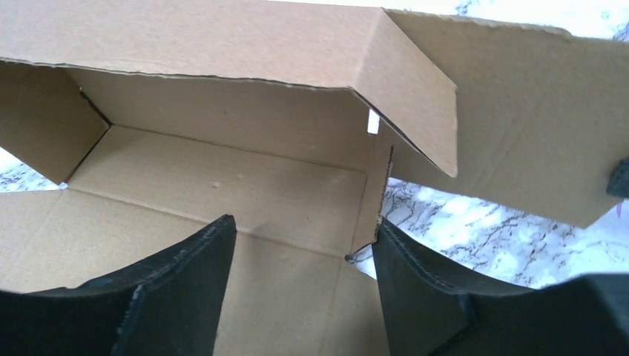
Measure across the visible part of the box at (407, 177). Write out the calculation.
Actual size ~ 28.1 cm
Opposite edges: (48, 177), (605, 177)
Size in the image = 605 - 48 = 557 px
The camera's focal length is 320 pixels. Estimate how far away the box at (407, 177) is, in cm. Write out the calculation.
Depth = focal length * actual size / size in the image = 320 * 28.1 / 557 = 16.1 cm
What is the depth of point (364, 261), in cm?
16.7
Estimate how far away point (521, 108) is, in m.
0.116
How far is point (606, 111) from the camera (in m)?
0.105
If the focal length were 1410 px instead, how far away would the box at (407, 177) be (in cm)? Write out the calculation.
Depth = focal length * actual size / size in the image = 1410 * 28.1 / 557 = 71.1 cm
